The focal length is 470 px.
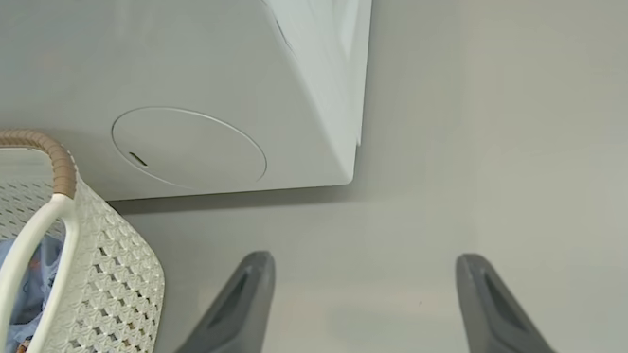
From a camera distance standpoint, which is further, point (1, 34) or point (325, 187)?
point (325, 187)

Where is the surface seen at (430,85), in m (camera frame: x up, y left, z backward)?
(0.083, -0.108, -0.446)

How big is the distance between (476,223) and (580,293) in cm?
8.9

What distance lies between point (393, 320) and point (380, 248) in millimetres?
61

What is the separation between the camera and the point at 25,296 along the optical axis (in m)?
0.339

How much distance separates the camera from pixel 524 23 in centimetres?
45.8

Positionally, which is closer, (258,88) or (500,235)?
(258,88)

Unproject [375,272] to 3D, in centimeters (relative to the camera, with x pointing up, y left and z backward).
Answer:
(-7.3, -4.7, -35.2)

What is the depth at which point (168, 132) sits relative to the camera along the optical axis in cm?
33.2

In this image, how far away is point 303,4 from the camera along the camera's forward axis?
286mm

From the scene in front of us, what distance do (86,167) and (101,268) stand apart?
109 mm

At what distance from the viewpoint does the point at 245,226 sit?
1.345 ft

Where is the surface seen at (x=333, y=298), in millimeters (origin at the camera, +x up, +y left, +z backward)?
(-93, -15, -349)

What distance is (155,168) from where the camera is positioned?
1.222 ft

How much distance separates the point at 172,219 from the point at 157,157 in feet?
0.313

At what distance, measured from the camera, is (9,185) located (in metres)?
0.364

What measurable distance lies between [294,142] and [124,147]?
0.123 metres

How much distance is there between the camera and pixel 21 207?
0.391 metres

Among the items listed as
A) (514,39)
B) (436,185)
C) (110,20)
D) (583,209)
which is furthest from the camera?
(514,39)

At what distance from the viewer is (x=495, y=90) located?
0.422 meters

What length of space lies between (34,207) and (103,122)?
4.71 inches

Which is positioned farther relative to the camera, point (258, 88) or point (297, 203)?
point (297, 203)

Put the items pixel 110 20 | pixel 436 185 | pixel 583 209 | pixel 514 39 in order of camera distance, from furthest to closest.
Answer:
pixel 514 39
pixel 436 185
pixel 583 209
pixel 110 20
